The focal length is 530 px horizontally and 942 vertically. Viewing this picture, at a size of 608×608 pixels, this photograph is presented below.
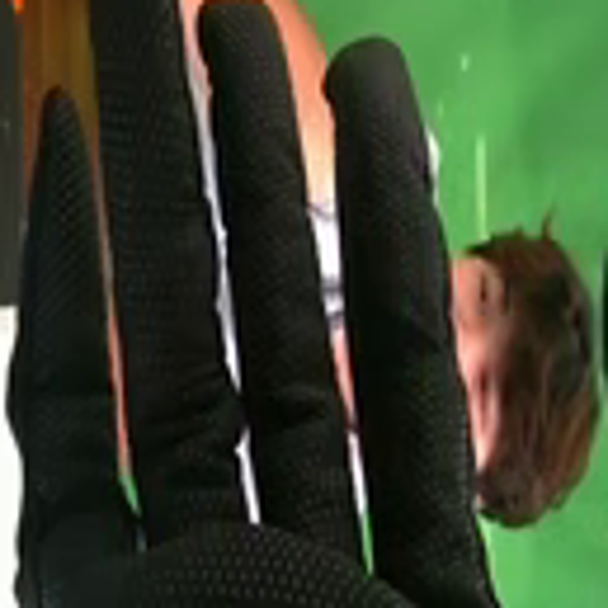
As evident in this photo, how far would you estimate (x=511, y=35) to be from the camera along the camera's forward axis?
1.49m

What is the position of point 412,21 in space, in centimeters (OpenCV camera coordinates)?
(29.1, -43.3, 148.4)

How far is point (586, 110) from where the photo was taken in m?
1.49

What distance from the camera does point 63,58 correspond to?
390 millimetres

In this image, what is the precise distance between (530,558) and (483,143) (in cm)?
67.4

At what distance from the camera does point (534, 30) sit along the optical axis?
1.49 m

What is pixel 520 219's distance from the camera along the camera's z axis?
4.923 ft

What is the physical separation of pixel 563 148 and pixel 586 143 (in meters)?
0.06

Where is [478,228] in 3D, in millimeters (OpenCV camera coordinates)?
(470, -115, 1498)

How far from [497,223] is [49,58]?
1332 millimetres

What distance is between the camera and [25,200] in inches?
13.13

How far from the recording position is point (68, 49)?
0.40m

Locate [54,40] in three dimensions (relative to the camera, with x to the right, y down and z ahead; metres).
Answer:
(-0.184, -0.110, 0.377)

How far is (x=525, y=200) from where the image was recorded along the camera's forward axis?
1499mm

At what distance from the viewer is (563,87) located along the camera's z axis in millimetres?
1492
